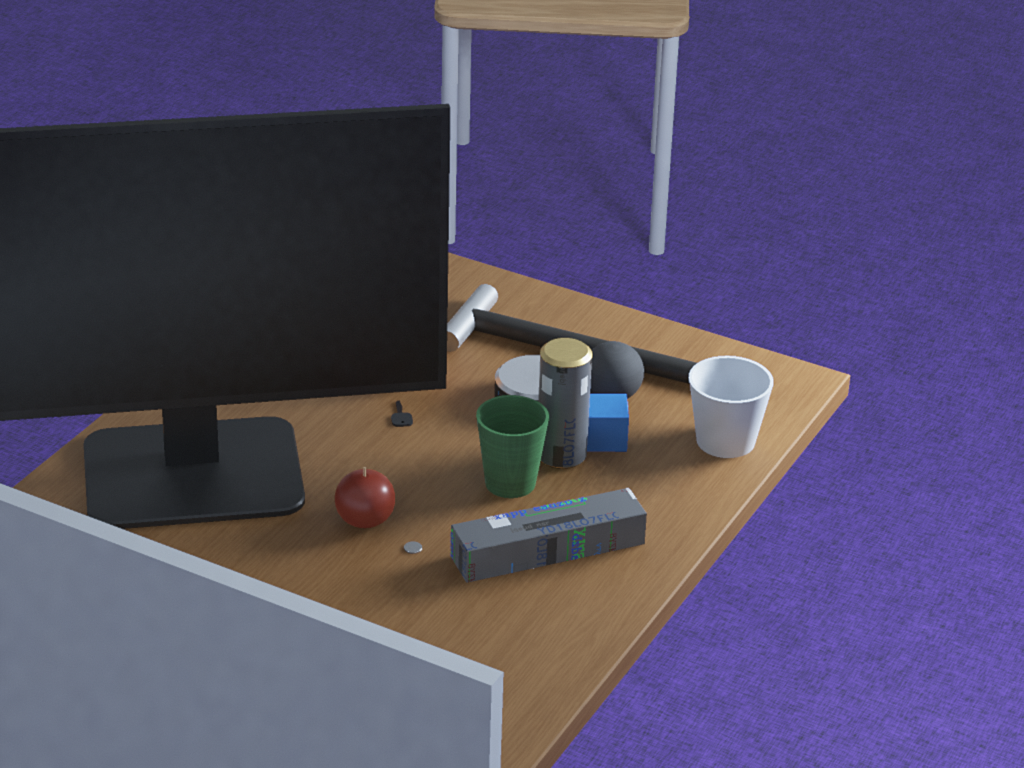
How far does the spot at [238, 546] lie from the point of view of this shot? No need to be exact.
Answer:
2.5 m
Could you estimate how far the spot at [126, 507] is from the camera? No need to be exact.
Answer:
2.6 m
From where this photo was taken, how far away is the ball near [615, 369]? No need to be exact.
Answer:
2.7 m
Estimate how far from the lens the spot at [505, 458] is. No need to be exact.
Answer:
2.6 m
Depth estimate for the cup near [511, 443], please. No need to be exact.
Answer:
2.6 m
